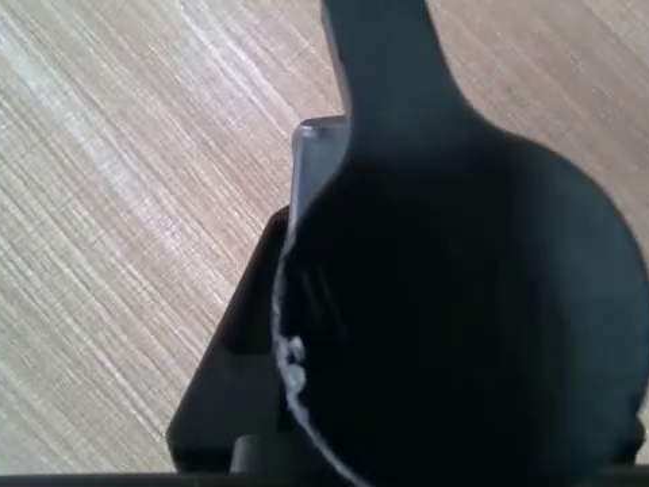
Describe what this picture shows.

A dark, rounded object with a narrower neck, worn along one edge, is seen close up with other dark parts behind it, above a light surface with streaky grain.

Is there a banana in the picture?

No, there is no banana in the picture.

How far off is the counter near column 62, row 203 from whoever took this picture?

about 19.7 cm

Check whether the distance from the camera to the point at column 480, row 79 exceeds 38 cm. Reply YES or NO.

NO

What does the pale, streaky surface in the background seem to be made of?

It seems to be made of wood or a wood-grain laminate.

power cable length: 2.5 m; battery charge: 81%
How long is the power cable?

The power cable is 2.5 m long.

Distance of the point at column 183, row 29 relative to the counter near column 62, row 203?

about 9.9 cm

